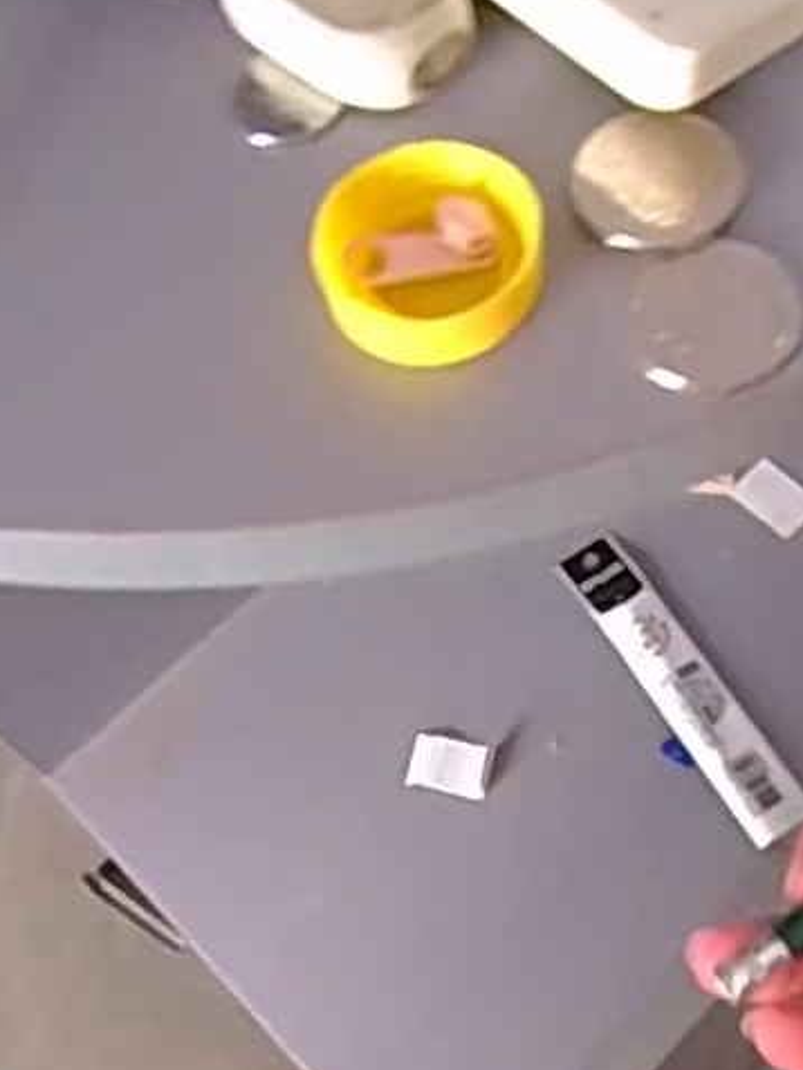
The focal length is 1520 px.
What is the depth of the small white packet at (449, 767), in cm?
66.1
